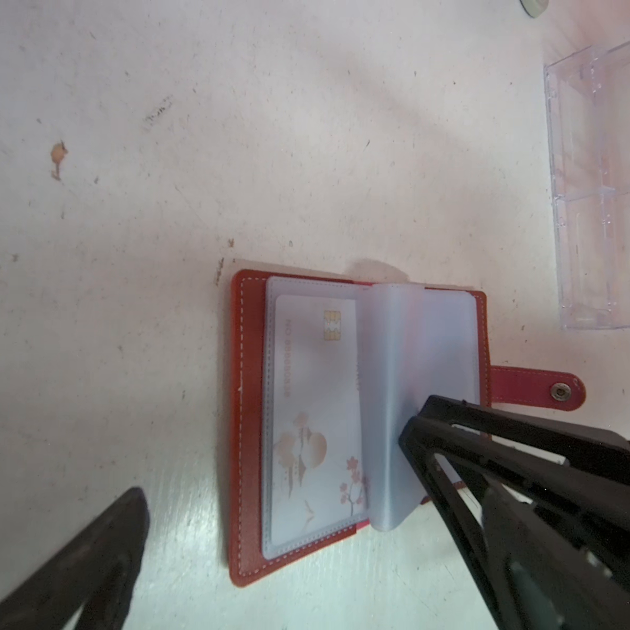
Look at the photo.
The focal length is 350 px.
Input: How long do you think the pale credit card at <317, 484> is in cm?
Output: 8.7 centimetres
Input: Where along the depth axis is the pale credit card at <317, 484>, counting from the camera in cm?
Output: 13.9 centimetres
